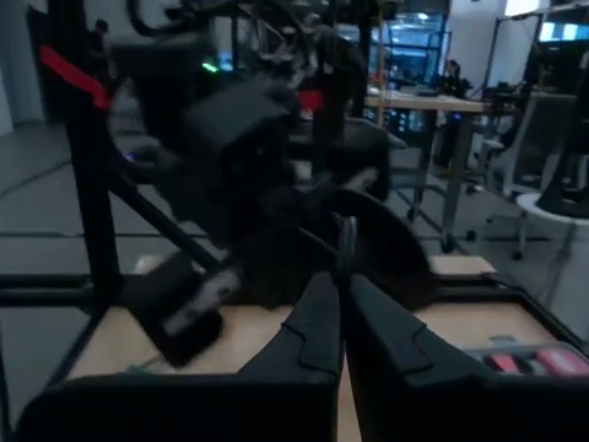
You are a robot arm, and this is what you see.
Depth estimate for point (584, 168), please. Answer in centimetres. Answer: Around 160.2 cm.
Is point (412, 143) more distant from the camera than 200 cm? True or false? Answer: True
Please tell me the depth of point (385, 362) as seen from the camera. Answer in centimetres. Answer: The camera is 6.3 cm from point (385, 362).
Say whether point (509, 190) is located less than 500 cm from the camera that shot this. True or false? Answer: True
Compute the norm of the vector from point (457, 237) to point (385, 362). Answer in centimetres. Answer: Around 313.2 cm, point to point.
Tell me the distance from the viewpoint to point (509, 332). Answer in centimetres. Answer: It's 63.1 cm away.
